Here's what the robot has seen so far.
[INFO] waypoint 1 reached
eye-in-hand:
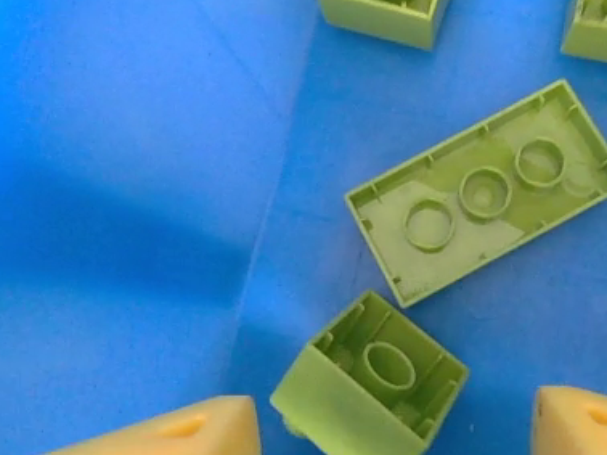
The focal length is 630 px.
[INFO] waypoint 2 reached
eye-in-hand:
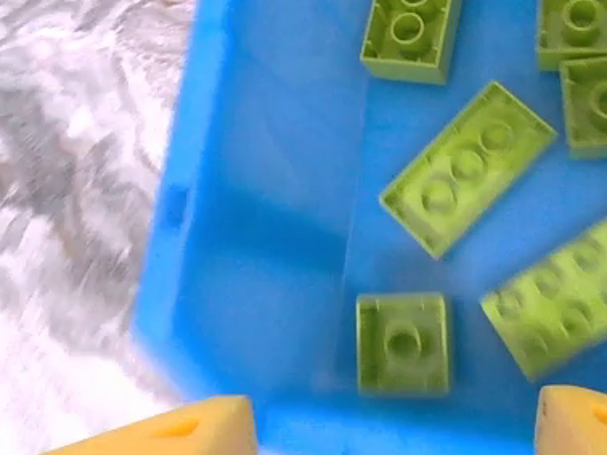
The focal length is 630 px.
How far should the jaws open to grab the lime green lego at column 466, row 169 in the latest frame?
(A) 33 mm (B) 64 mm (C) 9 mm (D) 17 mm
A
